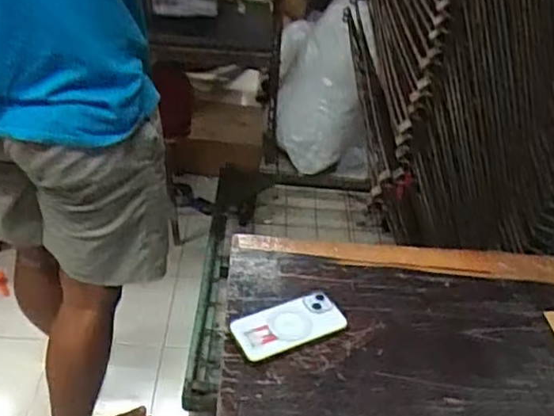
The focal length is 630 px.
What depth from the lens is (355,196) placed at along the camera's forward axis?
241.0cm

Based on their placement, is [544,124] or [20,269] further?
[20,269]

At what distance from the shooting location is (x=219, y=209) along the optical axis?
227.8 centimetres

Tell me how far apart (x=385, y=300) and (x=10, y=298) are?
136.3 centimetres

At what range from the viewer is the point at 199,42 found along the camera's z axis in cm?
246.7

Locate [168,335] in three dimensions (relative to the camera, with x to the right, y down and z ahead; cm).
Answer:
(-31.9, 37.7, 186.2)

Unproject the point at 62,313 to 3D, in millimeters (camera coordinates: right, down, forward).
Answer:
(-451, 222, 1334)

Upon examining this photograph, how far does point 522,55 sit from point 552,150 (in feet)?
0.67

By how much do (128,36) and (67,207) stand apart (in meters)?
0.31

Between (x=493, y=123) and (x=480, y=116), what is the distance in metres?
0.03

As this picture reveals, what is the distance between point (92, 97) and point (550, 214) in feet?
2.79

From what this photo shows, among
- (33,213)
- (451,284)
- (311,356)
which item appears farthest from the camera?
(33,213)

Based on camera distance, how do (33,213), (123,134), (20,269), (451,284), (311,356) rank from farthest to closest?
(20,269) > (33,213) > (123,134) > (451,284) > (311,356)

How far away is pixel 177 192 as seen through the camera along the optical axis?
2.40 metres

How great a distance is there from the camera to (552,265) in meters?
0.98

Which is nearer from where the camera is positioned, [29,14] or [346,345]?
[346,345]

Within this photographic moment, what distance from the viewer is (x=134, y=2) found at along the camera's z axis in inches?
40.51

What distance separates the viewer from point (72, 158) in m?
1.02

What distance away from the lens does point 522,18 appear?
3.134 feet

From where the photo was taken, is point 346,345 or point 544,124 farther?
point 544,124

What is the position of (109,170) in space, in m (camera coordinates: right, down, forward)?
(-0.276, -0.061, 1.046)

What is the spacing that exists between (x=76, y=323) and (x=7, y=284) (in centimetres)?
74.1

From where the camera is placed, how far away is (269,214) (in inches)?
98.23
